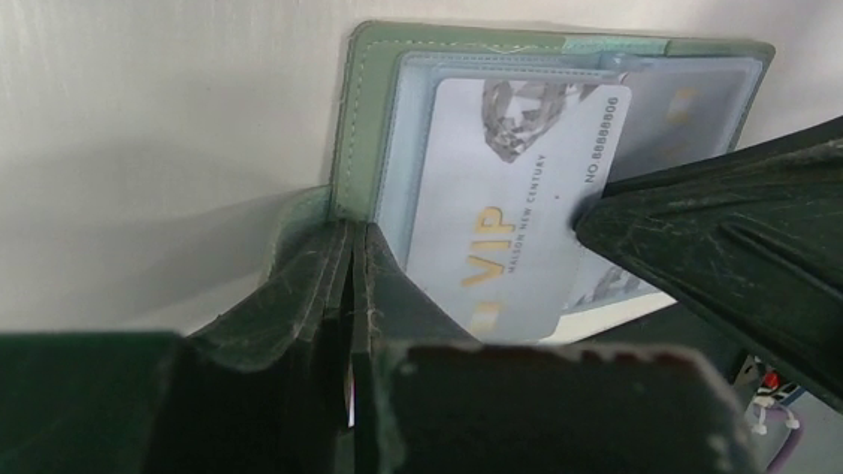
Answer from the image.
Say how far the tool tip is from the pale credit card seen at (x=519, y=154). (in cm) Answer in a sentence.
Distance from the claw tips to the pale credit card is estimated at 4.8cm.
